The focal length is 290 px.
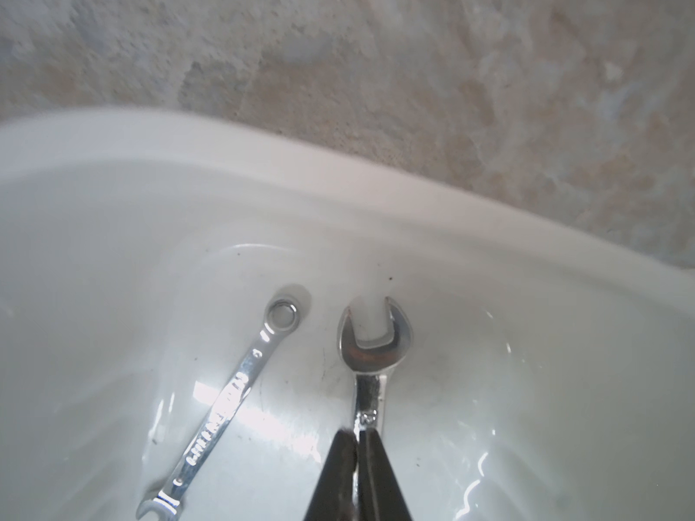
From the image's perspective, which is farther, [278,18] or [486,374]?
[486,374]

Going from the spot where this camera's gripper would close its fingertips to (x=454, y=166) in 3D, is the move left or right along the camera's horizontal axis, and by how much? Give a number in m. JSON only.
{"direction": "right", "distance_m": 0.033}

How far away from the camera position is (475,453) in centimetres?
11.8

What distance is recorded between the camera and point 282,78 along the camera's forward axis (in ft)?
0.316

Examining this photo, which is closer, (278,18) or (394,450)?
(278,18)

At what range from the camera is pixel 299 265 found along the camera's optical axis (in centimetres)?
10.1

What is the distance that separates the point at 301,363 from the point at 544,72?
4.97 inches

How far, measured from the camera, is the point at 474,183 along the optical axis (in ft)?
0.335

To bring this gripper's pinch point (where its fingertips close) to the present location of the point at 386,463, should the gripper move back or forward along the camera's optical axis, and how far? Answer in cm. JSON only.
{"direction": "back", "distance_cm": 1.9}

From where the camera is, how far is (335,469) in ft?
0.237

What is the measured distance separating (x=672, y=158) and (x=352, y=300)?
5.11 inches

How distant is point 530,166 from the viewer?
0.103 meters

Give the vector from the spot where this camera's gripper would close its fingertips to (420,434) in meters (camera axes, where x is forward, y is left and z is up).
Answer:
(0.021, -0.025, -0.012)

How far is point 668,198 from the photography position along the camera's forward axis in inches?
4.23

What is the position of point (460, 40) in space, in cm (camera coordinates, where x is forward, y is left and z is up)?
(9.7, -3.7, 6.7)

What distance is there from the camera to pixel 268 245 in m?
0.100

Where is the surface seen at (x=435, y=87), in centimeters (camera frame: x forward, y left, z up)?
(9.9, -3.0, 5.4)

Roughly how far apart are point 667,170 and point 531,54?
2.67 inches

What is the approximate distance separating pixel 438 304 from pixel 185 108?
104mm

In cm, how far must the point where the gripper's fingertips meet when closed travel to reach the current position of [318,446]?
2.6

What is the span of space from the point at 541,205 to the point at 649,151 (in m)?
0.045

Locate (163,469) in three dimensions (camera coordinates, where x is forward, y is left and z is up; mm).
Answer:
(108, 68, -72)

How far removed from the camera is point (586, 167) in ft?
0.341

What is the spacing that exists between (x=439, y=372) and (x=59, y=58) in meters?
0.157

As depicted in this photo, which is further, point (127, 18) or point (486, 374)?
point (486, 374)
